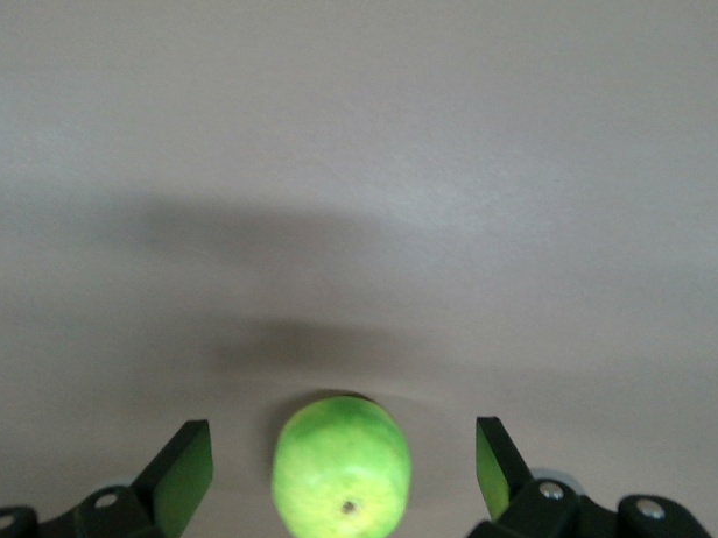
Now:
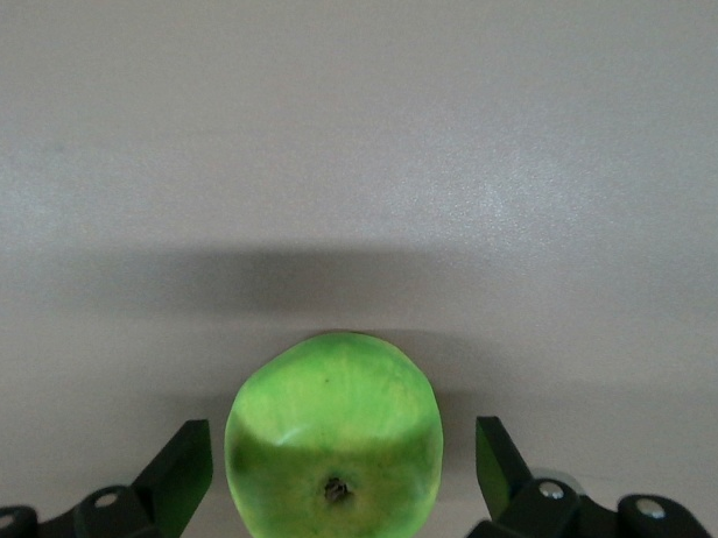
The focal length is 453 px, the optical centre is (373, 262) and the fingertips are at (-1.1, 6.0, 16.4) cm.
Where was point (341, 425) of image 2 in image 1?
[356, 471]
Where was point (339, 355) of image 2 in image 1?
[356, 425]
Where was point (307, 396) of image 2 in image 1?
[338, 452]
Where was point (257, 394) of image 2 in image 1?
[304, 448]
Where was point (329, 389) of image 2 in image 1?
[351, 449]
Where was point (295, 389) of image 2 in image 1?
[330, 446]
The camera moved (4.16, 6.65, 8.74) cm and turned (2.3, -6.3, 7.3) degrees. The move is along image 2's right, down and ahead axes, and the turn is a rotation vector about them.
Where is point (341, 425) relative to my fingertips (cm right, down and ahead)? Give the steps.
Match in image 1: (356, 471)
Lens distortion: small
Without the rotation = (356, 471) rotated by (-2.3, 6.3, -7.3) degrees = (434, 492)
Shift in x = 434 - 341 = 93 px
Pixels from centre = 434 - 373 = 61 px
Depth = (focal length * move right - pixels from centre * move ahead) / shift = (453 * 4.16 - 61 * 8.74) / 93 = (1884.48 - 533.14) / 93 = 1351.34 / 93 = 14.5 cm
Right of the camera = (x - centre x) * depth / focal length = (341 - 373) * 14.5 / 453 = -1.0 cm
Down from the camera = (y - centre y) * depth / focal length = (425 - 262) * 14.5 / 453 = 5.2 cm
From the fingertips = (right, down, depth) - fingertips = (-1.0, 5.2, 14.5) - (-1.1, 6.0, 16.4) = (0.1, -0.8, -1.9) cm
Would closing now pinch that exact spot? yes
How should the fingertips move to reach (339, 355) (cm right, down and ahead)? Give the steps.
Match in image 1: (356, 425)
Lens distortion: small
Without the rotation = (356, 425) rotated by (-2.3, 6.3, -7.3) degrees = (428, 444)
Shift in x = 428 - 339 = 89 px
Pixels from centre = 428 - 373 = 55 px
Depth = (focal length * move right - pixels from centre * move ahead) / shift = (453 * 4.16 - 55 * 8.74) / 89 = (1884.48 - 480.7) / 89 = 1403.78 / 89 = 15.8 cm
Right of the camera = (x - centre x) * depth / focal length = (339 - 373) * 15.8 / 453 = -1.2 cm
Down from the camera = (y - centre y) * depth / focal length = (355 - 262) * 15.8 / 453 = 3.2 cm
From the fingertips = (right, down, depth) - fingertips = (-1.2, 3.2, 15.8) - (-1.1, 6.0, 16.4) = (-0.1, -2.8, -0.6) cm
Would closing now pinch that exact spot? no
